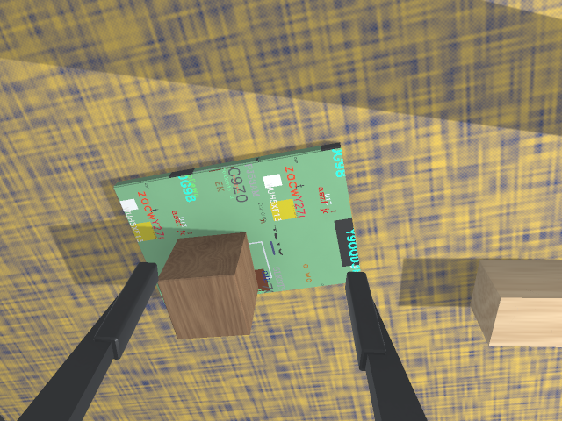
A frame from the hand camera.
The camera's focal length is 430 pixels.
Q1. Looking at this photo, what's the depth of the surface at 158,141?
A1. About 32.8 cm.

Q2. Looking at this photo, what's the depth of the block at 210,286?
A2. About 30.7 cm.

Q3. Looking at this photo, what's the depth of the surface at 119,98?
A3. About 31.4 cm.

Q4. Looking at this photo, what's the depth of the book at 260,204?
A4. About 33.8 cm.

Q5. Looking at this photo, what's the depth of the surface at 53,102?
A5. About 31.9 cm.

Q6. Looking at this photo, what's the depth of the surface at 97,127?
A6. About 32.6 cm.

